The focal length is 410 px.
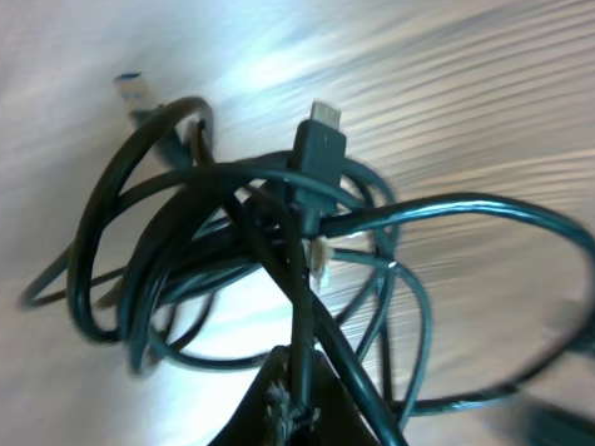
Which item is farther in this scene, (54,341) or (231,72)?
(54,341)

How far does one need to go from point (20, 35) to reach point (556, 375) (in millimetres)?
495

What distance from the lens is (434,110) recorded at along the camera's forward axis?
0.917ft

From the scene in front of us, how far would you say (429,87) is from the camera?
27.4 cm

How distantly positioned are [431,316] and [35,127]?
30.6 centimetres

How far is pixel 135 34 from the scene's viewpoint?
0.233m

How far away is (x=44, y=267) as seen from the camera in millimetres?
263

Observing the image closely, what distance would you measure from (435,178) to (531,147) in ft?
0.263

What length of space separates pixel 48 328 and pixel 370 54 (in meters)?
0.281

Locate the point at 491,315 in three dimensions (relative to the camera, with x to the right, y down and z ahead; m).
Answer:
(0.166, 0.079, 0.343)

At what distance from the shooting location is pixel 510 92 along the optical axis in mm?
286

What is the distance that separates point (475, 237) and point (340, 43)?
17.9 cm

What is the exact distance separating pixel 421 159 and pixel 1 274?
28.8cm

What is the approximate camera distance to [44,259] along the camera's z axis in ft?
0.857

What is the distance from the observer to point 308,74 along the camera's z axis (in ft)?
0.844

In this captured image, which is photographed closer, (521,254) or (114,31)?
(114,31)

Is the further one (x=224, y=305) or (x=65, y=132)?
(x=224, y=305)

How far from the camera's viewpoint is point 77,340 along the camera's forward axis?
282 millimetres

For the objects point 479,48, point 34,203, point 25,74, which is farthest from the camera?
point 479,48

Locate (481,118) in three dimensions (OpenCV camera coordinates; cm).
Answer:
(13.2, -7.5, 28.8)

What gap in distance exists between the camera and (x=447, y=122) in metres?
0.284

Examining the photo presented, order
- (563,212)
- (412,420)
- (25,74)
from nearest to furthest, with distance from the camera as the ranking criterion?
1. (25,74)
2. (563,212)
3. (412,420)

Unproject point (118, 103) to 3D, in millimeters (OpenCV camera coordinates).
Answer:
(-106, -71, 242)
